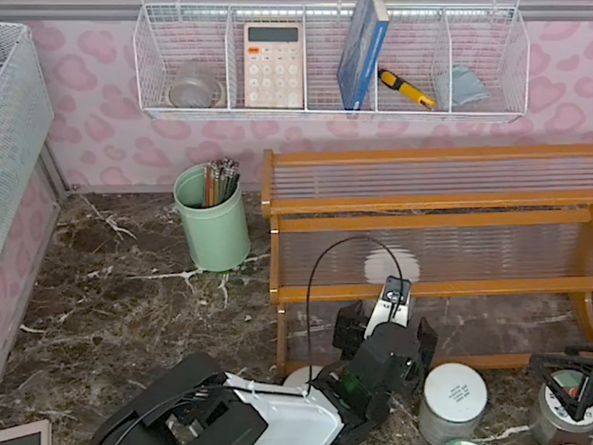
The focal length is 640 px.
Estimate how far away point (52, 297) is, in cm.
108.2
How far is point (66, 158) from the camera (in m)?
1.213
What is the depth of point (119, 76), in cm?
108.1
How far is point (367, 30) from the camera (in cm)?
87.2
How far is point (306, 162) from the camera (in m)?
0.873
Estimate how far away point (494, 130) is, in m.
1.184
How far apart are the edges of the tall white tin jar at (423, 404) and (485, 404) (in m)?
0.082
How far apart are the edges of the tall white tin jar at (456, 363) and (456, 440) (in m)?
0.100
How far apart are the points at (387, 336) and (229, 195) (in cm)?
40.0
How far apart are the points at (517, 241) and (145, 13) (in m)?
0.723
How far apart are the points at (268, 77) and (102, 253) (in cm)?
44.7
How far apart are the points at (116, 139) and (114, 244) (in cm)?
19.5
